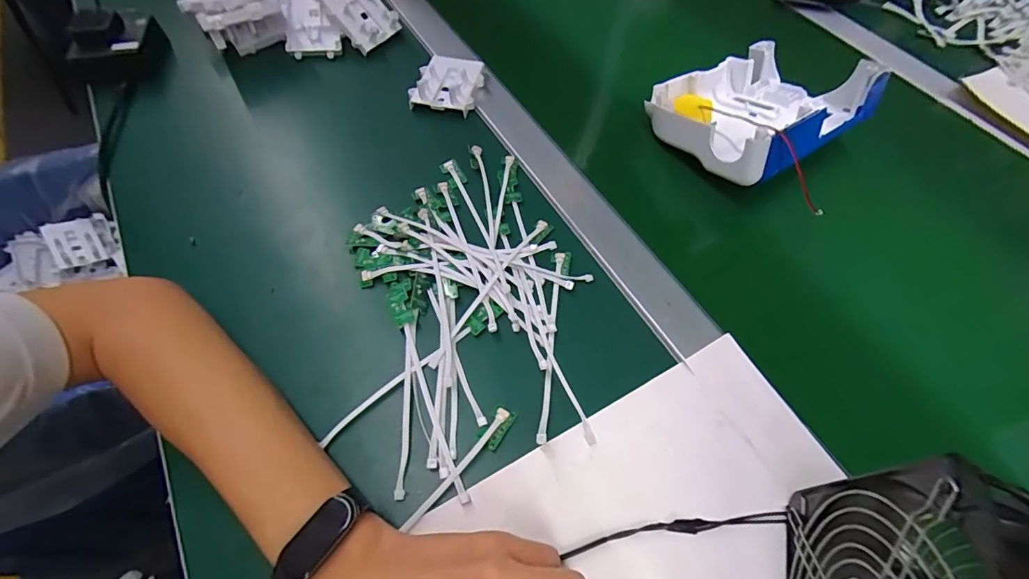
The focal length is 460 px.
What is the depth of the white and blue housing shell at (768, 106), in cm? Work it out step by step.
Endpoints: (671, 146), (872, 61)
Physical size ≈ 21.4 cm
Size in pixels = √((872 - 671)² + (146 - 61)²) = 218 px
Depth = focal length · physical size / size in pixels = 460 · 21.4 / 218 = 45.2 cm
